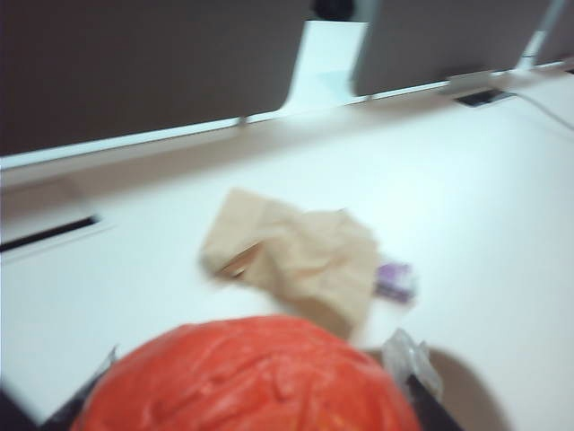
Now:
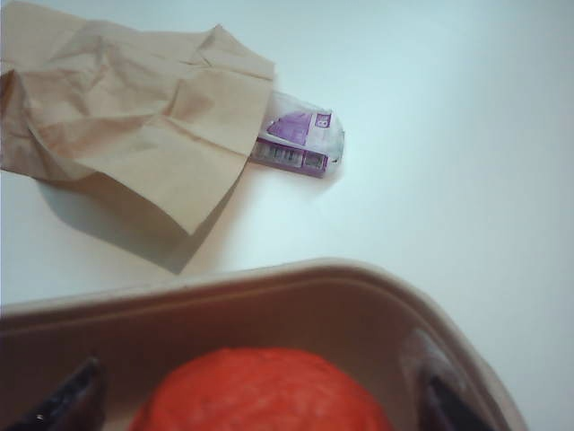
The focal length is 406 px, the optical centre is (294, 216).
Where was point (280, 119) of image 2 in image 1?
[383, 268]
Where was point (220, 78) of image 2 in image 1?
[352, 245]
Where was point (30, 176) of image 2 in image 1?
[271, 292]
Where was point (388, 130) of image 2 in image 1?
[441, 276]
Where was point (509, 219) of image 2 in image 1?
[514, 337]
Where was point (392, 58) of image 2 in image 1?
[440, 226]
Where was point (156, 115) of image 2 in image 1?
[326, 266]
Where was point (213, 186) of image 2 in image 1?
[363, 306]
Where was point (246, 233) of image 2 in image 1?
[371, 331]
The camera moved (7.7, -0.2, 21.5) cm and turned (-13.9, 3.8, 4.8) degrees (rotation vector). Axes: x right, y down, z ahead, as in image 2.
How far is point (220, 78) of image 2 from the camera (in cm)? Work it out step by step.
Match in image 1: (352, 245)
Lens distortion: small
With the camera's turn undone = (352, 245) rotated by (13.9, -3.8, -4.8) degrees = (323, 142)
Parallax in x = 323 - 220 = 103 px
Pixels from centre = 323 - 294 = 29 px
Depth = (focal length * move right - pixels from centre * move ahead) / parallax = (406 * 7.7 - 29 * 21.5) / 103 = (3126.2 - 623.5) / 103 = 2502.7 / 103 = 24.3 cm
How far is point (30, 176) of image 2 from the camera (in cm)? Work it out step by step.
Match in image 1: (271, 292)
Lens distortion: small
With the camera's turn undone = (271, 292) rotated by (13.9, -3.8, -4.8) degrees = (247, 196)
Parallax in x = 247 - 30 = 217 px
Pixels from centre = 247 - 294 = -47 px
Depth = (focal length * move right - pixels from centre * move ahead) / parallax = (406 * 7.7 - (-47) * 21.5) / 217 = (3126.2 - (-1010.5)) / 217 = 4136.7 / 217 = 19.1 cm
